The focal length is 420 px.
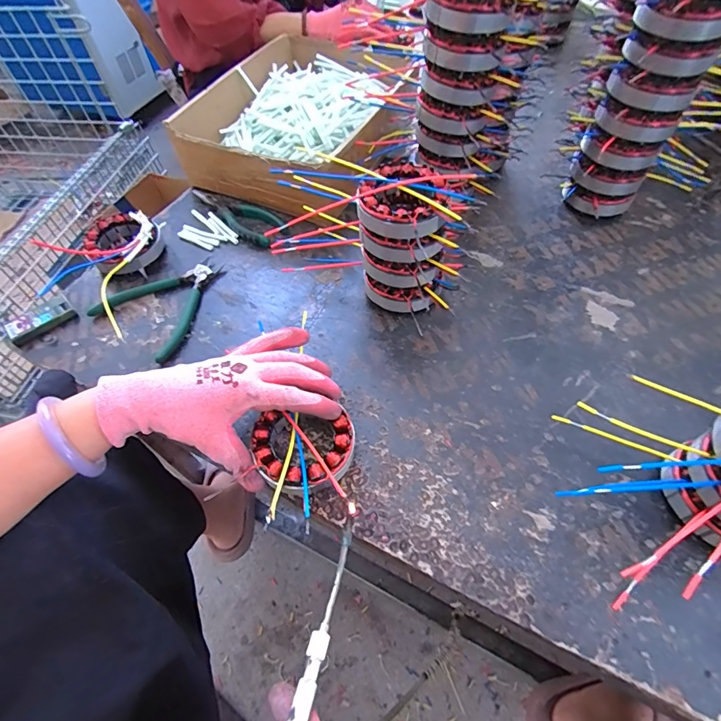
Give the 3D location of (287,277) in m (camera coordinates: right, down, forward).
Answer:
(-0.088, -0.100, 0.503)

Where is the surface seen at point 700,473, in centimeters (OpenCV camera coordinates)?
(24.8, 8.2, 30.3)

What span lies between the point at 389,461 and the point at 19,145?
1.670 meters

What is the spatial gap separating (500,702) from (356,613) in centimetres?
27.4

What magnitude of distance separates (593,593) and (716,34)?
51.9 centimetres

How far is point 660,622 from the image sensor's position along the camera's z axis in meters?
0.295

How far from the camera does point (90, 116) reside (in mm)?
1238

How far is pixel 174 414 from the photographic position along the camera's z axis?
31.4 cm

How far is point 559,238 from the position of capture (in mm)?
538

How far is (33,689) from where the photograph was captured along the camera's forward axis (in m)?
0.301

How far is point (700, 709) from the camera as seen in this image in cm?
26.7

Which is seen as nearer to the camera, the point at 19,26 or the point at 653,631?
the point at 653,631

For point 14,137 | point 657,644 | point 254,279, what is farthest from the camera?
point 14,137

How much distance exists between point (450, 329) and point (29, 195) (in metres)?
1.647

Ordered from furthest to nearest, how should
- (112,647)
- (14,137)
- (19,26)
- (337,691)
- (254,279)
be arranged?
(14,137)
(19,26)
(337,691)
(254,279)
(112,647)

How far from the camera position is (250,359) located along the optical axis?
353 mm

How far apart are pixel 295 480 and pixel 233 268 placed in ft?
0.969

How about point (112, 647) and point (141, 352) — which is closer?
point (112, 647)

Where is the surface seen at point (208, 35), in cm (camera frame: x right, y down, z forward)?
(-31.5, -67.6, 86.6)

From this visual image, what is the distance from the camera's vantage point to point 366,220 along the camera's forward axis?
0.389 meters

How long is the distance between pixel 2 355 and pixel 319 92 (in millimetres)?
818

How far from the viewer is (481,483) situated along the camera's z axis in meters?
0.357

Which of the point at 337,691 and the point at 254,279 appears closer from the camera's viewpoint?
the point at 254,279
